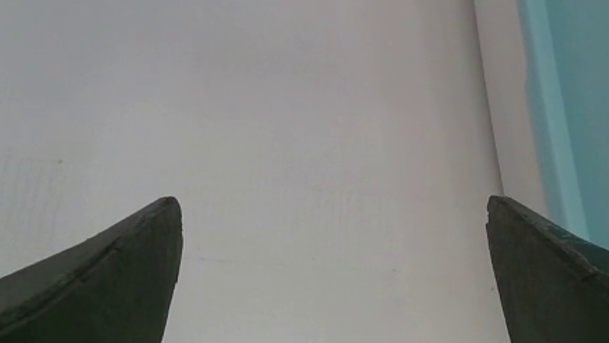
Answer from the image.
The straight-line distance between the gripper tips and the litter box located at <597, 72> is 7.6 inches.
